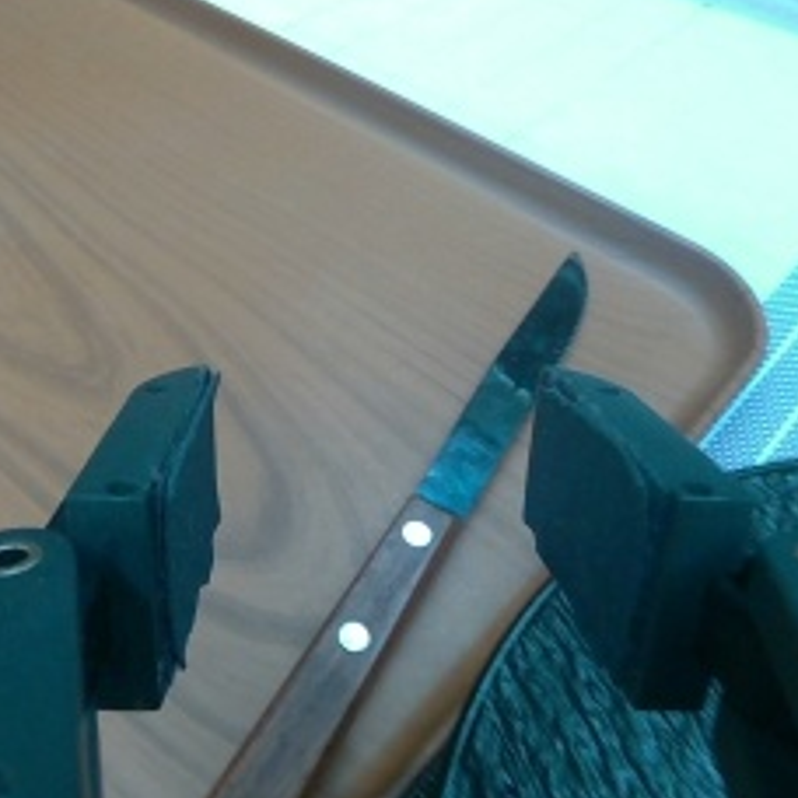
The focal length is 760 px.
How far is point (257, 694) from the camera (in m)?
0.15
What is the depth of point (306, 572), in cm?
16.8
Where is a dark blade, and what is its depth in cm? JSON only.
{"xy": [502, 400], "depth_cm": 19.3}
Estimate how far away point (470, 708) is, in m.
0.13
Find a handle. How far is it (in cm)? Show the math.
Location: (260, 785)
Edge pixels: (301, 656), (359, 694)
Size in the image = sqrt((359 - 301)**2 + (694 - 656)**2) = 69 px
Real size ~ 1.3 cm
Distance from the camera = focal length * real size / size in the image = 760 * 1.3 / 69 = 14.3 cm
